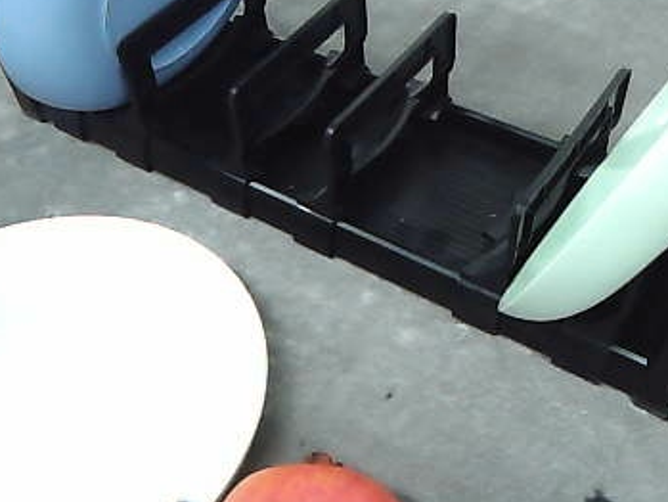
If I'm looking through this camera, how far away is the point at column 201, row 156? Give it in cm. 45.9 centimeters
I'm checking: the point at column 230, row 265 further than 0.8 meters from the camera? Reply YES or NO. NO
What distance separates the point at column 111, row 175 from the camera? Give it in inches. 19.3 inches
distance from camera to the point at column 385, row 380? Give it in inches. 15.0 inches
